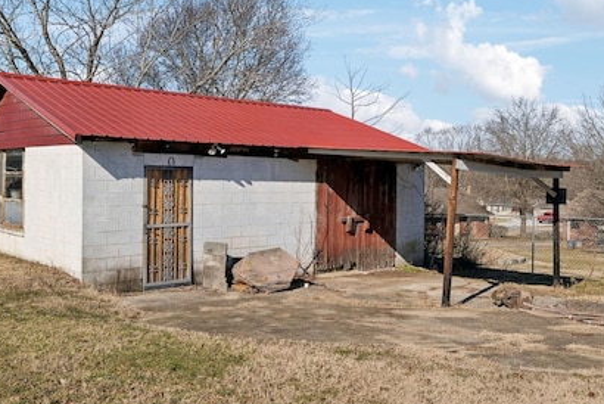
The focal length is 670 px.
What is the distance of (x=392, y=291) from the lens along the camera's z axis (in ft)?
44.3

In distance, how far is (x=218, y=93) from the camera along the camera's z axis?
32.7 metres

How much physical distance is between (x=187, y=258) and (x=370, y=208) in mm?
5248

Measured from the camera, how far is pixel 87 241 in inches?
458

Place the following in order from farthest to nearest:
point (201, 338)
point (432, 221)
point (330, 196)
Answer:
point (432, 221), point (330, 196), point (201, 338)

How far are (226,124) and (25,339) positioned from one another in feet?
25.6

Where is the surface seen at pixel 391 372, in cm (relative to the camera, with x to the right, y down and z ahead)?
(93, 177, 711)

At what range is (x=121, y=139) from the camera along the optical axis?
11.7 m

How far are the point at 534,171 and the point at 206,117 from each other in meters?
7.20

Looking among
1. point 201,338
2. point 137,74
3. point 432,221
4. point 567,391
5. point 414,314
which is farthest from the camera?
point 137,74

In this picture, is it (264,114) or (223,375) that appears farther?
(264,114)

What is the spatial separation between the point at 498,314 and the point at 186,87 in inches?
997

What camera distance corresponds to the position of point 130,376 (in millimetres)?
6782

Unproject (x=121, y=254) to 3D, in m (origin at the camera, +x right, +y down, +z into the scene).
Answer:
(-3.20, 0.92, 12.06)

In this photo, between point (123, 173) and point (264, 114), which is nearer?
point (123, 173)

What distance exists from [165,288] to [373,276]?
5.10 m

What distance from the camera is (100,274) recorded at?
38.8ft

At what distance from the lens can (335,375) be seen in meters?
6.94

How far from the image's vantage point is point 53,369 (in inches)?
274

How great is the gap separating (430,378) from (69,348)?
4.02 m

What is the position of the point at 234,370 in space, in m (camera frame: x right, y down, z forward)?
(-0.69, 1.74, 7.07)

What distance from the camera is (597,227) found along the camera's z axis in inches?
1727
